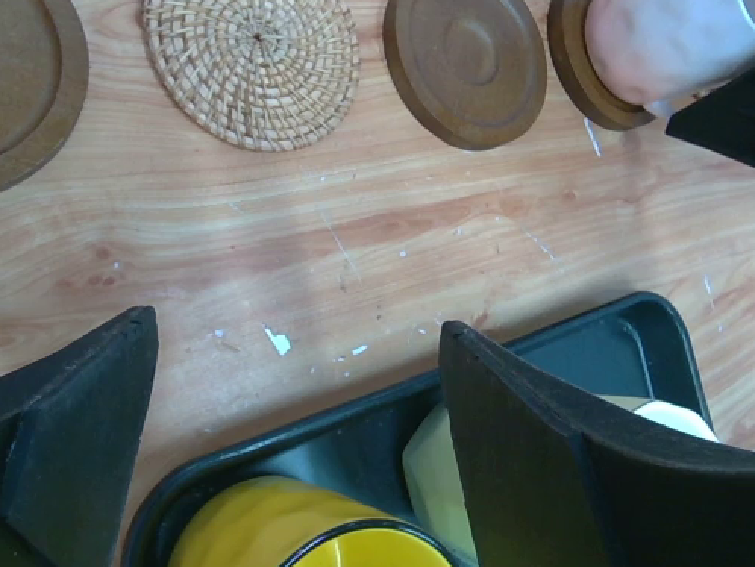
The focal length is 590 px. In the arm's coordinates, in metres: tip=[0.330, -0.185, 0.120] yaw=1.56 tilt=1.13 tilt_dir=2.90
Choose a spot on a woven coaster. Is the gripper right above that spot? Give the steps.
Woven coaster: at (250, 29)
Where the gripper would land: (185, 344)
Offset right in the picture ≈ 0.018 m
Offset up in the picture ≈ 0.143 m
Picture right, in the arm's axes = (cos(yaw), sin(yaw)) = (cos(1.56), sin(1.56)) = (0.011, 1.000)
Picture up, in the arm's axes = (-sin(yaw), cos(yaw)) = (-1.000, 0.011)
Move = offset right × picture right + offset up × picture up = 0.018 × (0.011, 1.000) + 0.143 × (-1.000, 0.011) = (-0.143, 0.020) m
Target = tip + move = (0.330, -0.185) + (-0.143, 0.020) = (0.187, -0.165) m
Distance to move = √((-0.143)² + 0.020²) = 0.144 m
Lined up (within 0.02 m)? 0.144 ≥ 0.02, so no
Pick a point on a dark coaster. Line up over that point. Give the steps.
Dark coaster: at (463, 44)
Where the gripper would land: (185, 344)
Offset right in the picture ≈ 0.141 m
Offset up in the picture ≈ 0.170 m
Picture right, in the arm's axes = (cos(yaw), sin(yaw)) = (cos(1.56), sin(1.56)) = (0.011, 1.000)
Picture up, in the arm's axes = (-sin(yaw), cos(yaw)) = (-1.000, 0.011)
Move = offset right × picture right + offset up × picture up = 0.141 × (0.011, 1.000) + 0.170 × (-1.000, 0.011) = (-0.168, 0.143) m
Target = tip + move = (0.330, -0.185) + (-0.168, 0.143) = (0.162, -0.042) m
Distance to move = √((-0.168)² + 0.143²) = 0.221 m
Already lined up (within 0.02 m)? 0.221 ≥ 0.02, so no
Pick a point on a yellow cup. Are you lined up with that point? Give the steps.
Yellow cup: at (278, 545)
Where the gripper would land: (185, 344)
Offset right in the picture ≈ 0.013 m
Offset up in the picture ≈ -0.061 m
Picture right, in the arm's axes = (cos(yaw), sin(yaw)) = (cos(1.56), sin(1.56)) = (0.011, 1.000)
Picture up, in the arm's axes = (-sin(yaw), cos(yaw)) = (-1.000, 0.011)
Move = offset right × picture right + offset up × picture up = 0.013 × (0.011, 1.000) + (-0.061) × (-1.000, 0.011) = (0.061, 0.012) m
Target = tip + move = (0.330, -0.185) + (0.061, 0.012) = (0.391, -0.173) m
Distance to move = √(0.061² + 0.012²) = 0.062 m
Lined up (within 0.02 m)? 0.062 ≥ 0.02, so no
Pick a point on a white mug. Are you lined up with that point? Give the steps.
White mug: at (681, 23)
Where the gripper would land: (185, 344)
Offset right in the picture ≈ 0.242 m
Offset up in the picture ≈ 0.180 m
Picture right, in the arm's axes = (cos(yaw), sin(yaw)) = (cos(1.56), sin(1.56)) = (0.011, 1.000)
Picture up, in the arm's axes = (-sin(yaw), cos(yaw)) = (-1.000, 0.011)
Move = offset right × picture right + offset up × picture up = 0.242 × (0.011, 1.000) + 0.180 × (-1.000, 0.011) = (-0.177, 0.244) m
Target = tip + move = (0.330, -0.185) + (-0.177, 0.244) = (0.153, 0.059) m
Distance to move = √((-0.177)² + 0.244²) = 0.301 m
Lined up (within 0.02 m)? 0.301 ≥ 0.02, so no
